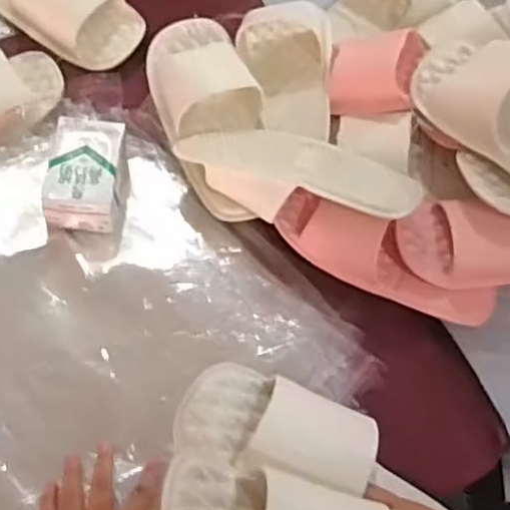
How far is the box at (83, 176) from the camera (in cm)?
63.4
